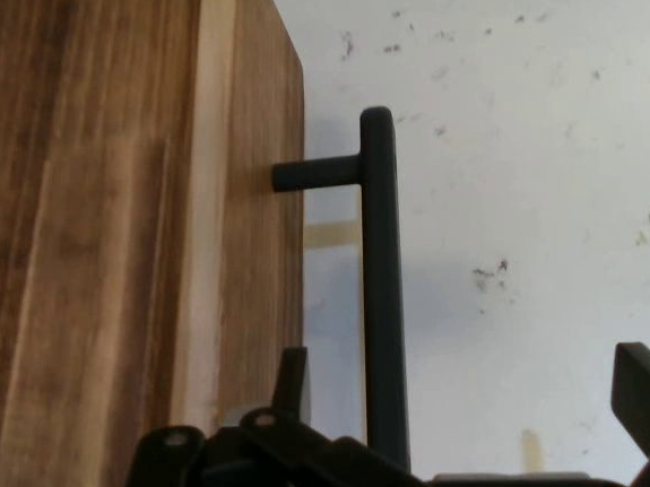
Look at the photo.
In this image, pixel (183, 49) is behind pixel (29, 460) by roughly 51 millimetres.
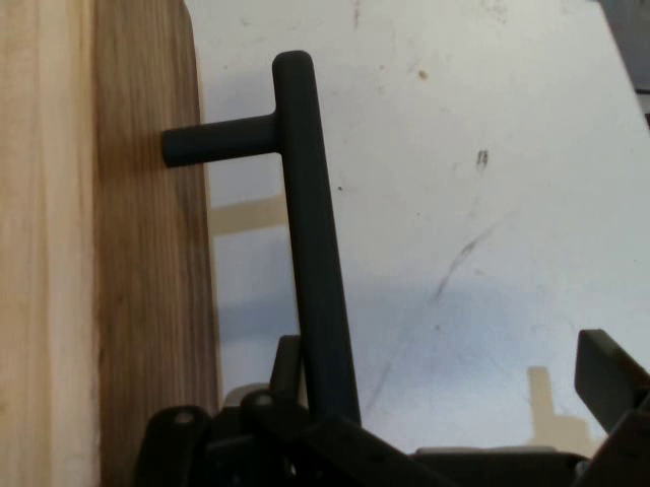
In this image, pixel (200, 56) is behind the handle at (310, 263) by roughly 125 millimetres.
